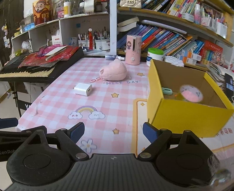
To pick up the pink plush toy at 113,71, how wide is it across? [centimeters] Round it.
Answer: 10 cm
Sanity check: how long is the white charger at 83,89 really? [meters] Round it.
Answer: Around 0.06 m, longest side.
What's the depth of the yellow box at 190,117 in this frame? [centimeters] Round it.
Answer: Estimated at 19 cm.
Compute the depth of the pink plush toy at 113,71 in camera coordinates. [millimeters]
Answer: Approximately 399 mm.
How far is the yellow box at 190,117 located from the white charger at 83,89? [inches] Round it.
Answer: Approximately 12 in.
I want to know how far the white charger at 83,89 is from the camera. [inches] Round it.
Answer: Estimated at 14 in.
